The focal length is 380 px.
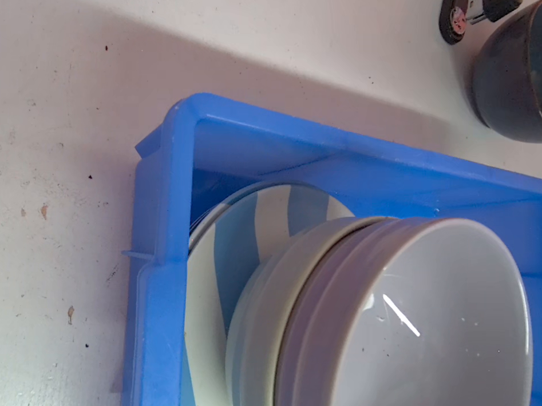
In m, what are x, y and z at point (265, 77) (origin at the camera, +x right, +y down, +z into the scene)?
(-0.008, -0.097, 0.332)

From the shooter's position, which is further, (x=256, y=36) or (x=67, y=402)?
(x=256, y=36)

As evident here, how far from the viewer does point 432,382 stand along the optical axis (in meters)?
0.251

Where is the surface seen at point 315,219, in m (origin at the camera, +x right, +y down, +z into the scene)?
(0.028, 0.011, 0.289)

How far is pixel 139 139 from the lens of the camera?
0.258 m

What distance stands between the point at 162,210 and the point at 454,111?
42.8 centimetres

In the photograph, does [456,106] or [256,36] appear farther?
[456,106]

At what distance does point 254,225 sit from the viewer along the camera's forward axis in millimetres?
254

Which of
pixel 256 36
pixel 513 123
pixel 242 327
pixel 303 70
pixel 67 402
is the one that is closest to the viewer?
pixel 242 327

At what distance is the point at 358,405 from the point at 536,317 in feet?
0.739

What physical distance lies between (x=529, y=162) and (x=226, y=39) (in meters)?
0.471

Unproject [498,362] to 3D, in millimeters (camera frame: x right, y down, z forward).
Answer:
(119, 82, 241)

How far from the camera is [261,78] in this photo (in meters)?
0.330

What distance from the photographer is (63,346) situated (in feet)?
0.709

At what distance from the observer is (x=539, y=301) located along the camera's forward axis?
38.7 centimetres

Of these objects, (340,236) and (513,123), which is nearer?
(340,236)

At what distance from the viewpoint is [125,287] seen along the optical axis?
24.4 centimetres

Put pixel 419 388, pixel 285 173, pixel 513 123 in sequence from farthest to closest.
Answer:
1. pixel 513 123
2. pixel 285 173
3. pixel 419 388

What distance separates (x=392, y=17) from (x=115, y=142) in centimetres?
32.6

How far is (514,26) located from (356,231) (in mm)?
385

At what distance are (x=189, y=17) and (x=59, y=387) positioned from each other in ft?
0.856

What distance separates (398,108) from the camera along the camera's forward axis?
43.9 centimetres

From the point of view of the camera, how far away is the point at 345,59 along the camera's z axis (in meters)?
0.394
